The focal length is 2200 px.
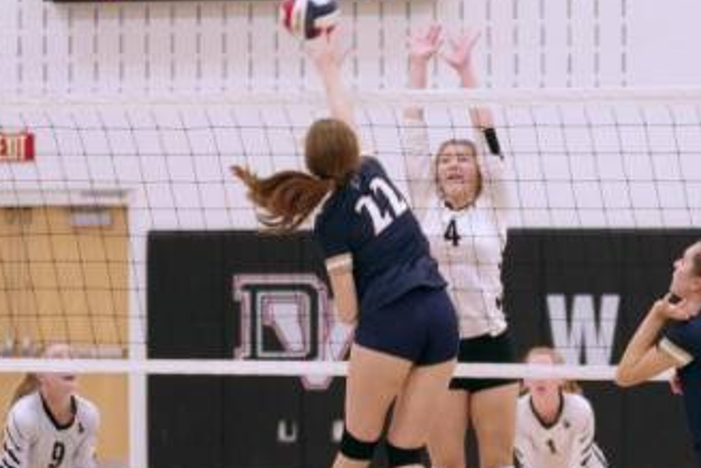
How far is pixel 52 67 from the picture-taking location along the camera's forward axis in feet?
67.5

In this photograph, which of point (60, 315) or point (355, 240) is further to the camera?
point (60, 315)

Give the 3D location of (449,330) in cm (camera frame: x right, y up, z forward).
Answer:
(37, -36, 824)

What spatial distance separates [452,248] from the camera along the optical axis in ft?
30.8

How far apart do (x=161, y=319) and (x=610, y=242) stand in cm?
428

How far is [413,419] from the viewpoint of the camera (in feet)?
27.2

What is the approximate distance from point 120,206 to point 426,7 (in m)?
3.48

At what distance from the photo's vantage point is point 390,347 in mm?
8107

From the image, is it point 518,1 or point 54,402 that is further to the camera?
point 518,1

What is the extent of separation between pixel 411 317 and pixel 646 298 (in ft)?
37.5

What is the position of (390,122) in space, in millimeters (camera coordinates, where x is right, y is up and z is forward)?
(343, 963, 19063)

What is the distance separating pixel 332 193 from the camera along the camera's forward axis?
8067mm

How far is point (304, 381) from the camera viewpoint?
66.3ft

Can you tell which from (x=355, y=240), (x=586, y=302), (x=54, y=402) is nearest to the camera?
(x=355, y=240)

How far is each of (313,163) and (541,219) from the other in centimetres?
1184

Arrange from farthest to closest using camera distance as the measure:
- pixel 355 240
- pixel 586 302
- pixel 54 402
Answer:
1. pixel 586 302
2. pixel 54 402
3. pixel 355 240

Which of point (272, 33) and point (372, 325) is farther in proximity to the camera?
point (272, 33)

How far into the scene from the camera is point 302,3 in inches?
327

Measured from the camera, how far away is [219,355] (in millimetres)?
20284

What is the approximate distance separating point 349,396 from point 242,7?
12127 millimetres

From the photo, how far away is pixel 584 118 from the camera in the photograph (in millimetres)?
19204

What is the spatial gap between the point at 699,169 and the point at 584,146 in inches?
42.1

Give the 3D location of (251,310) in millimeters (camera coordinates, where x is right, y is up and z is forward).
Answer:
(-908, -705, 20181)
